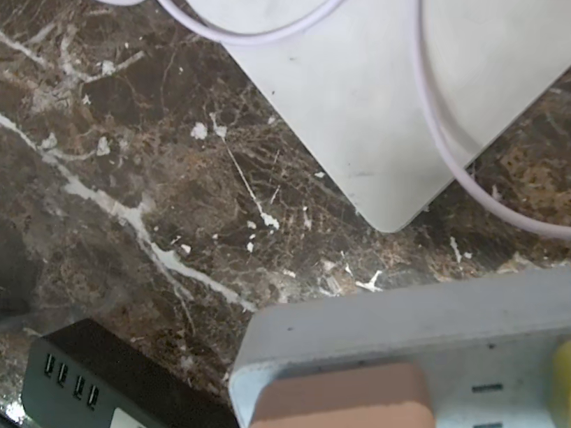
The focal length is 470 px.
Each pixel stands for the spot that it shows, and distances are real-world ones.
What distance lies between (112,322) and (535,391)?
240 mm

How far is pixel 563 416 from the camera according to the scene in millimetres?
98

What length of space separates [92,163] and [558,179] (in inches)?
9.36

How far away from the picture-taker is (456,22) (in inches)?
6.85

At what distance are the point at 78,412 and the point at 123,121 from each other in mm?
147

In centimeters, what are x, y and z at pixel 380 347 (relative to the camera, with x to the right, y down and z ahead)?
(2.4, 3.1, 11.3)

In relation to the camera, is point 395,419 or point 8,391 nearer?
point 395,419

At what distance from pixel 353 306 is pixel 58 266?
230mm

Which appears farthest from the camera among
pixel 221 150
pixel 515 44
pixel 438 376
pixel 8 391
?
pixel 8 391

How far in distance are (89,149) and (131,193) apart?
3.6 cm

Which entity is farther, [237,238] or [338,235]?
[237,238]

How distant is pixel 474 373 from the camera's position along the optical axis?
0.11 metres

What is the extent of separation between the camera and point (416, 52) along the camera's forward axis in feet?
0.59

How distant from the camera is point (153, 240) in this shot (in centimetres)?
26.6

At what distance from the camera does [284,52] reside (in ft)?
0.68

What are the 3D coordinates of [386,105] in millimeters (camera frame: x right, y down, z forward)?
(42, -41, 188)

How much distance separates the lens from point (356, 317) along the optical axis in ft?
0.41

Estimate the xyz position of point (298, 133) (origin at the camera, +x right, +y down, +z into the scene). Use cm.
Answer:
(0.7, -3.3, 20.7)

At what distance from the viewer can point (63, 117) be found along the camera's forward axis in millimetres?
285

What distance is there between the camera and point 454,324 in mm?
113

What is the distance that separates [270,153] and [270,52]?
0.142 feet

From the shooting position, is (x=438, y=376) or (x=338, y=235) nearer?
(x=438, y=376)

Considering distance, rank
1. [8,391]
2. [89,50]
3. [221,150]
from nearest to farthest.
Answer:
[221,150]
[89,50]
[8,391]
